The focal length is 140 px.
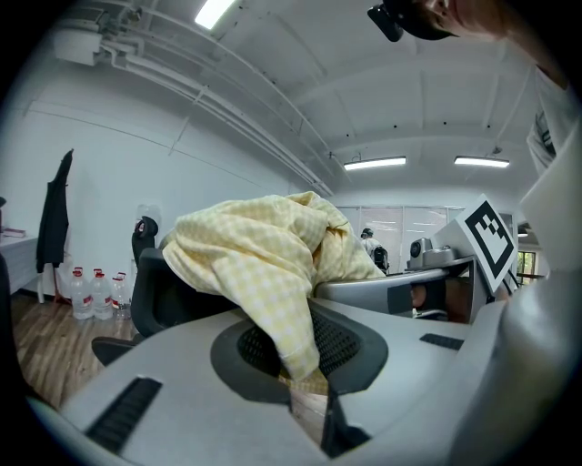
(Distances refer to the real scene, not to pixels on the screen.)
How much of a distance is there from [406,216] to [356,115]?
2413 mm

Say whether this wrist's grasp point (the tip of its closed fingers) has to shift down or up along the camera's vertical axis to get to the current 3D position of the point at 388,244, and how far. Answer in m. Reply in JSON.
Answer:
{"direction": "down", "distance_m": 0.250}

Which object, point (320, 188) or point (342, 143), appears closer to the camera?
point (342, 143)

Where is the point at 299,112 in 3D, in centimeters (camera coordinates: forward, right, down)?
(151.7, 11.9, -161.2)

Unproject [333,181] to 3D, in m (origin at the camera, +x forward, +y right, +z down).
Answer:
(3.895, 1.272, -1.495)

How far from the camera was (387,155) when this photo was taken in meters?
2.648

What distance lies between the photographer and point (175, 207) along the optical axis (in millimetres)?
1419

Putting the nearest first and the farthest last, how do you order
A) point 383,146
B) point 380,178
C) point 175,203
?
1. point 175,203
2. point 383,146
3. point 380,178

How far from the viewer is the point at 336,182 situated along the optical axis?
12.592 ft

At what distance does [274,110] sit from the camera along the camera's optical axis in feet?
5.899

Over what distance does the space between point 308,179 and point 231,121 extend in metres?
2.001

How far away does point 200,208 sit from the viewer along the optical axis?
167.7 cm

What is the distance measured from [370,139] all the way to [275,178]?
7.154 feet

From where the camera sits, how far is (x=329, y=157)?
7.585 feet

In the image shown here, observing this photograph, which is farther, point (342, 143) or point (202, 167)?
point (342, 143)

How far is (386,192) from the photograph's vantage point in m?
2.960

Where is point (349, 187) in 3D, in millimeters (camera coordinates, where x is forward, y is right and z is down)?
(3565, 1636, -1209)

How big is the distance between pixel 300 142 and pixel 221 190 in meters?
2.287

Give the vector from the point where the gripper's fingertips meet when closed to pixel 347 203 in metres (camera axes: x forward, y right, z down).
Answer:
(3.429, 1.539, -0.812)

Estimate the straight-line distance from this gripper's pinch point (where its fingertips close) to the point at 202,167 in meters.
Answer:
2.189

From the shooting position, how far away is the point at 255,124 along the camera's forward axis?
1.594 meters

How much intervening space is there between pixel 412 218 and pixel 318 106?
307.9cm

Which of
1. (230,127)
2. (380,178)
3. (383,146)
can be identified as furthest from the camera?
(380,178)

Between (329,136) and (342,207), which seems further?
(342,207)

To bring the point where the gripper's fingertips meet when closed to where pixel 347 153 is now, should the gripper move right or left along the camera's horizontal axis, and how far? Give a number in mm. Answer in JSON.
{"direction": "right", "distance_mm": 1401}

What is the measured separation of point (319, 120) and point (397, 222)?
2.832 metres

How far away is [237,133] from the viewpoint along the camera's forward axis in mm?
1989
